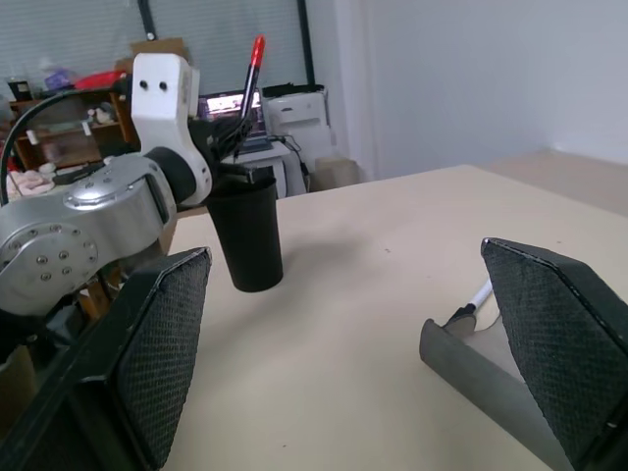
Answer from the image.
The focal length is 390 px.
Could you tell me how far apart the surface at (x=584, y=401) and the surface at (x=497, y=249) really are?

0.038 m

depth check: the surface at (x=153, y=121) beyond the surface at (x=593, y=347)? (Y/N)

Y

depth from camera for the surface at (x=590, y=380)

0.063 m

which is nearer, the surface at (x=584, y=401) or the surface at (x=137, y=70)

the surface at (x=584, y=401)

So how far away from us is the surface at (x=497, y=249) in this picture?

0.094 m

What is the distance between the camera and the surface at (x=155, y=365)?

0.066 m

